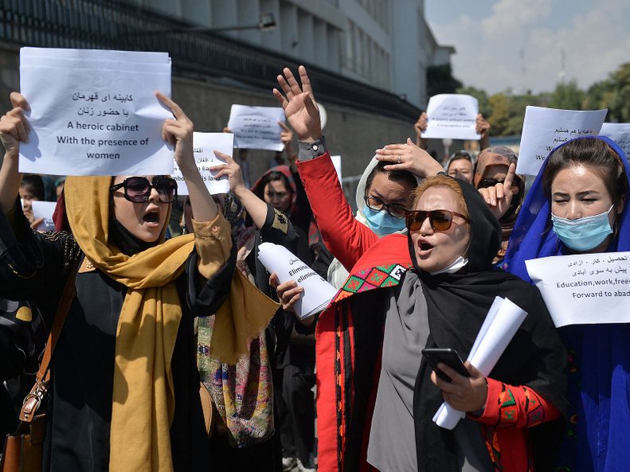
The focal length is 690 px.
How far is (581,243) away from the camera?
2381 mm

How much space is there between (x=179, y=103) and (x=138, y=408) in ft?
34.7

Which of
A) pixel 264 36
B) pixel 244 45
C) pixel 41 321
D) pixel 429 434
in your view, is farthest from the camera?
pixel 264 36

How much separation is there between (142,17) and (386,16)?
3771 centimetres

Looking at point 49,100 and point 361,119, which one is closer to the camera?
point 49,100

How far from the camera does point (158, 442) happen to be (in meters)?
2.46

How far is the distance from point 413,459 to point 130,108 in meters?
1.53

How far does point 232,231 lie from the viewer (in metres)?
4.07

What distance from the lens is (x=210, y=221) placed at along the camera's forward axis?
238 centimetres

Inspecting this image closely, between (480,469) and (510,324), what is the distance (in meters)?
0.54

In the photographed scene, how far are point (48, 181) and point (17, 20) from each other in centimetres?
340

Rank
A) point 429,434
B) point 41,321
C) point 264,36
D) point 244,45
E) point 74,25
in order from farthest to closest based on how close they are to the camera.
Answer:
1. point 264,36
2. point 244,45
3. point 74,25
4. point 41,321
5. point 429,434

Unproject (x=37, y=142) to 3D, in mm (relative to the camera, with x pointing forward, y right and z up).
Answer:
(2288, -910, 308)

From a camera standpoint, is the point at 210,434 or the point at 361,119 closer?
the point at 210,434

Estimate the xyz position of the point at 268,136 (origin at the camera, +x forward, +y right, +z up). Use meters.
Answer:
(6.17, -0.41, 0.89)

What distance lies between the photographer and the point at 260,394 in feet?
10.3

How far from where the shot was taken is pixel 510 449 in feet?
7.37

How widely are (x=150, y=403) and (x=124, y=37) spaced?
1116cm

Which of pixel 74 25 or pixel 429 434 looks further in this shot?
pixel 74 25

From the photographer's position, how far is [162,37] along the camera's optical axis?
14111mm

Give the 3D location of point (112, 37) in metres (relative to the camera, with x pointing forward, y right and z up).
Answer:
(11.93, -3.47, 3.42)

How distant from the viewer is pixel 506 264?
2636 millimetres

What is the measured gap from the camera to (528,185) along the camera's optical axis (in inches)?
288
